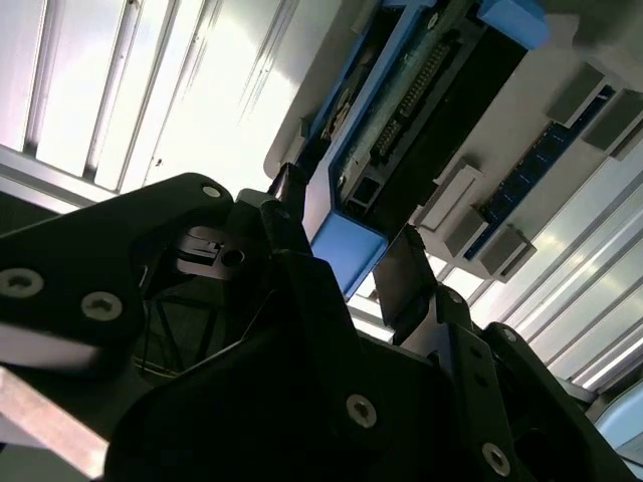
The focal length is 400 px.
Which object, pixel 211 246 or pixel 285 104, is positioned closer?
pixel 211 246

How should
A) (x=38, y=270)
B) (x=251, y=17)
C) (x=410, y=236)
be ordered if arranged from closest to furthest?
(x=38, y=270), (x=410, y=236), (x=251, y=17)

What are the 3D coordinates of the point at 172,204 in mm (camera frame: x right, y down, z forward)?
(-34, -8, 92)

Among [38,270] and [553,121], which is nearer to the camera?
[38,270]

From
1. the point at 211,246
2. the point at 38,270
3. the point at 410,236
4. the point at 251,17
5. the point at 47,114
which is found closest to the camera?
the point at 38,270

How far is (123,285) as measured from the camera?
67 mm

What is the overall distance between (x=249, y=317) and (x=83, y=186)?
244 millimetres

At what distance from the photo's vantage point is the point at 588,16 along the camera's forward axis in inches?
4.72

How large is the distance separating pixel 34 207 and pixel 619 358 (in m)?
0.529

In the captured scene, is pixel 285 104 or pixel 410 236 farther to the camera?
pixel 285 104

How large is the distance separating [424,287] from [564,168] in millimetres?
217

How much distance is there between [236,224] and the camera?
0.105m

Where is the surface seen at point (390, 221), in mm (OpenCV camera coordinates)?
(22, -6, 127)

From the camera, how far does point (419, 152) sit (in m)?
0.116

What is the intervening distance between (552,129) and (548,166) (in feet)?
0.091

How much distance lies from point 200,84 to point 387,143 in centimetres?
17.9

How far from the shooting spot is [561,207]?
299 millimetres

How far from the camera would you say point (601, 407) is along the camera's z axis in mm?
393

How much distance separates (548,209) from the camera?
29.5 cm

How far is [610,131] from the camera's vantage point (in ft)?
0.814

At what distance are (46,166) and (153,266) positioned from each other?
24.1 cm

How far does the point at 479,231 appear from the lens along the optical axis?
0.274m

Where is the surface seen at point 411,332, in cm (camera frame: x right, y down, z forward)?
(2.8, 2.8, 12.0)
